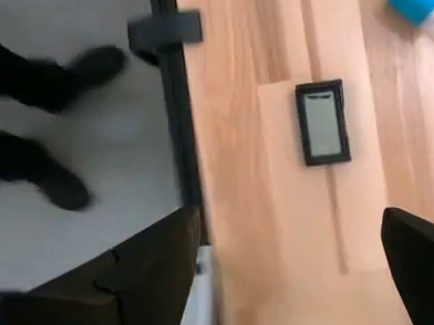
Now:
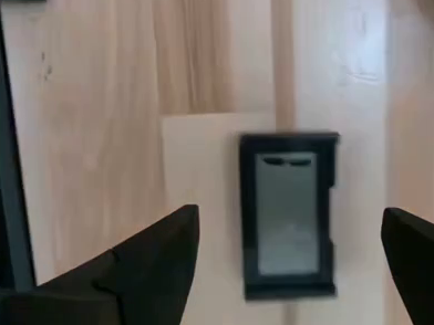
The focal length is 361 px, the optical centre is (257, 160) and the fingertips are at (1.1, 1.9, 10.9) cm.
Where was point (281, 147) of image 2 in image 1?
[315, 89]
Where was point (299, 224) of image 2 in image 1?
[329, 130]
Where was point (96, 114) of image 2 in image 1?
[227, 90]
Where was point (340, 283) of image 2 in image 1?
[353, 155]
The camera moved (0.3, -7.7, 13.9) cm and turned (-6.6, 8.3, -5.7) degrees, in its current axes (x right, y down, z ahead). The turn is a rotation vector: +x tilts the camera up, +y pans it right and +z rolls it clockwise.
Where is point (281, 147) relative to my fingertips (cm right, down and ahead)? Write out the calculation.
Same point in image 1: (315, 89)
Lens distortion: small
Without the rotation = (315, 89) rotated by (6.6, -8.3, 5.7) degrees = (272, 50)
Parallax in y = 50 - 147 = -97 px
Pixels from centre = 50 - 160 = -110 px
Depth = (focal length * move down - pixels from centre * move ahead) / parallax = (361 * (-7.7) - (-110) * 13.9) / (-97) = (-2779.7 - (-1529)) / (-97) = -1250.7 / (-97) = 12.9 cm
Right of the camera = (x - centre x) * depth / focal length = (281 - 257) * 12.9 / 361 = 0.9 cm
Down from the camera = (y - centre y) * depth / focal length = (147 - 160) * 12.9 / 361 = -0.5 cm
Offset = (right, down, depth) - fingertips = (0.9, -0.5, 12.9) - (1.1, 1.9, 10.9) = (-0.2, -2.4, 2.0) cm
Between the fingers? no
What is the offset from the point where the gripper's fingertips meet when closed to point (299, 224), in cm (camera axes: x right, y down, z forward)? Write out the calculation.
Same point in image 1: (329, 130)
Lens distortion: small
Without the rotation = (329, 130) rotated by (6.6, -8.3, 5.7) degrees = (281, 93)
Parallax in y = 93 - 224 = -131 px
Pixels from centre = 93 - 160 = -67 px
Depth = (focal length * move down - pixels from centre * move ahead) / parallax = (361 * (-7.7) - (-67) * 13.9) / (-131) = (-2779.7 - (-931.3)) / (-131) = -1848.4 / (-131) = 14.1 cm
Right of the camera = (x - centre x) * depth / focal length = (299 - 257) * 14.1 / 361 = 1.6 cm
Down from the camera = (y - centre y) * depth / focal length = (224 - 160) * 14.1 / 361 = 2.5 cm
Offset = (right, down, depth) - fingertips = (1.6, 2.5, 14.1) - (1.1, 1.9, 10.9) = (0.5, 0.6, 3.2) cm
Between the fingers? no
